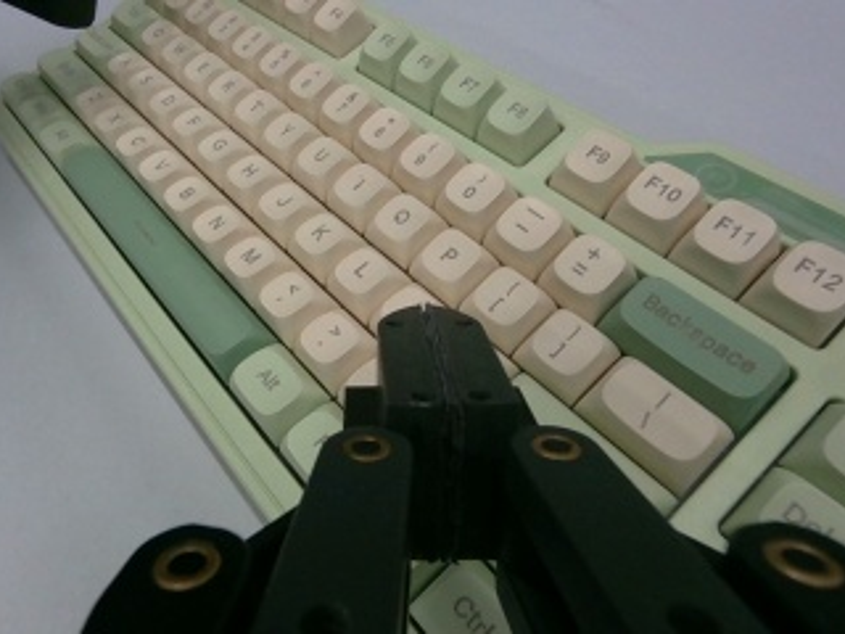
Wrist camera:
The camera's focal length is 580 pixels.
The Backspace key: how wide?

1.8 centimetres.

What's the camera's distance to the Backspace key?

12.2 centimetres.

